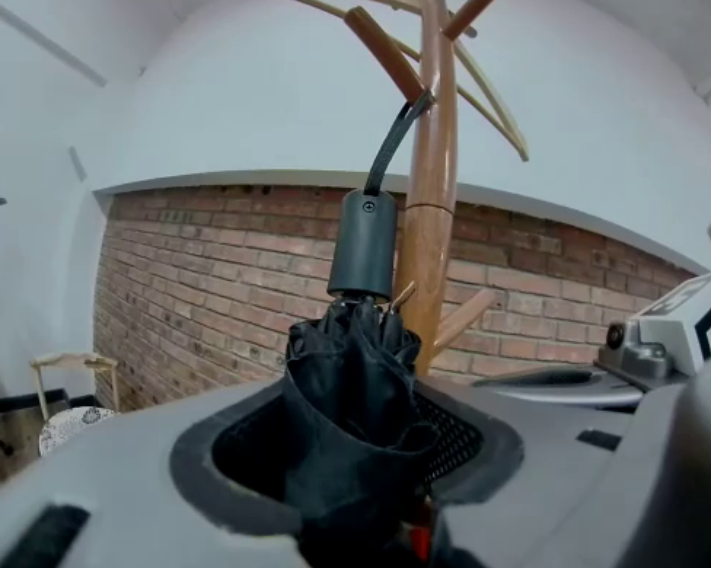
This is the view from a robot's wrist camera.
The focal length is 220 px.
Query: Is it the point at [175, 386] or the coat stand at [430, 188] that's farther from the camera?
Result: point at [175, 386]
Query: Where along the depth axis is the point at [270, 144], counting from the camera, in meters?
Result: 0.504
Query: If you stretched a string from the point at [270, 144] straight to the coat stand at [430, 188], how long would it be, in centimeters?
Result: 56.8
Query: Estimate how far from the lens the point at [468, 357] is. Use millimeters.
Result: 534
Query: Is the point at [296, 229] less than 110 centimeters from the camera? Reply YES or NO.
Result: YES.
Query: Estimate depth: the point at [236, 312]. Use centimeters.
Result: 64.9
